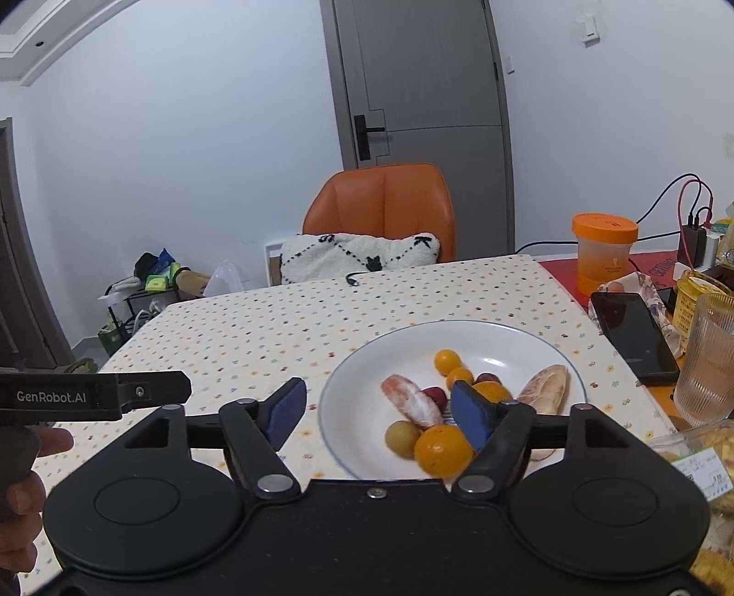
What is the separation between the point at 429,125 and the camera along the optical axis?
156.7 centimetres

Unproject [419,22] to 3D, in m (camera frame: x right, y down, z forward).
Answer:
(0.219, -1.435, 1.311)

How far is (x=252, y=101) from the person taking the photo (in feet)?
4.86

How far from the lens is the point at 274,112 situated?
151.8 cm

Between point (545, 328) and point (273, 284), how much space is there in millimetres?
1623

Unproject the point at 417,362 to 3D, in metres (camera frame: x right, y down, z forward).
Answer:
(0.038, 0.058, 0.326)

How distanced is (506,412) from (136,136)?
2.27 metres

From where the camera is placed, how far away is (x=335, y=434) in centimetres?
23.5

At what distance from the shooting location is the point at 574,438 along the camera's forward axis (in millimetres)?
67

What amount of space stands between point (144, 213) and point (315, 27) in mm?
1456

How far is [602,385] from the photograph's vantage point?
262 mm

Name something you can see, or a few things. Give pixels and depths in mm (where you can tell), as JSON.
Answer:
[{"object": "black phone", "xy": [633, 335], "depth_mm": 298}, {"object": "white cushion", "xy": [358, 257], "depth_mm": 933}, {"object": "larger orange fruit", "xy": [443, 449], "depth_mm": 203}, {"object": "ribbed glass", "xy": [707, 358]}, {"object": "white plate", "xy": [542, 349], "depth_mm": 280}, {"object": "orange-lidded cup", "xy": [603, 250], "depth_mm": 380}]

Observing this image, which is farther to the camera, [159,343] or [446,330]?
[159,343]

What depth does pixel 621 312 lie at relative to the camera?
33.7cm

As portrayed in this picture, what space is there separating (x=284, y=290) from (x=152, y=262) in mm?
1624

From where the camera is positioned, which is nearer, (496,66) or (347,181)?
(347,181)

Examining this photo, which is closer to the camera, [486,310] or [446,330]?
[446,330]

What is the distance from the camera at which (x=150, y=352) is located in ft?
1.46
